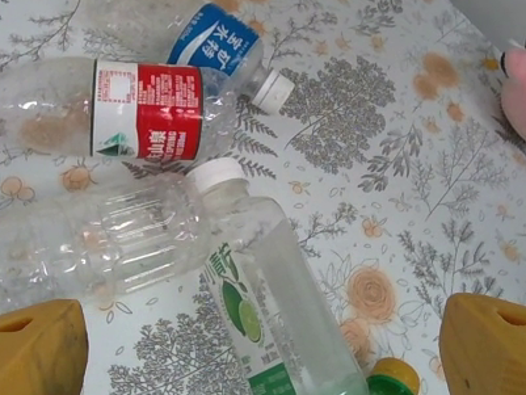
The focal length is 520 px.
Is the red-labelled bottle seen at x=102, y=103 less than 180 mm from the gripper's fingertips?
No.
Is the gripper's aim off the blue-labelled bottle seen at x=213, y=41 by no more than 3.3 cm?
No.
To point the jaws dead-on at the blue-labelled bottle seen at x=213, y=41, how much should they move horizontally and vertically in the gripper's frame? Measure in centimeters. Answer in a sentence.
Aligning the claw with the blue-labelled bottle seen at x=213, y=41 in the tool frame takes 3.3 cm left and 2.8 cm down.
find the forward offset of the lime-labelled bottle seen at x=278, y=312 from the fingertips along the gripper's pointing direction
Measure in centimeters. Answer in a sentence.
Moving straight along its axis, the tool tip reaches the level of the lime-labelled bottle seen at x=278, y=312 after 14.3 cm.
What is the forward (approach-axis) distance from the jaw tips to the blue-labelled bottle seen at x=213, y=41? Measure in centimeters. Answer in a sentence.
Only counting the approach direction, the blue-labelled bottle seen at x=213, y=41 is forward of the fingertip plane by 28.6 cm.
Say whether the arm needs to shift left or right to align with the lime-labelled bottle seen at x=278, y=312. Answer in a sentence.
In the photo, the lime-labelled bottle seen at x=278, y=312 is found to the right of the gripper.
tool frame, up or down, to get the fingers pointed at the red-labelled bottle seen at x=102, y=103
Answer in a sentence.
In the end effector's frame, the vertical direction toward the red-labelled bottle seen at x=102, y=103 is down.
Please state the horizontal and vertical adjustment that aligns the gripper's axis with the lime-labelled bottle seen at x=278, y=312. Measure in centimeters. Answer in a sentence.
To center the lime-labelled bottle seen at x=278, y=312 on the tool axis, the gripper moves 1.1 cm right and 14.0 cm down.
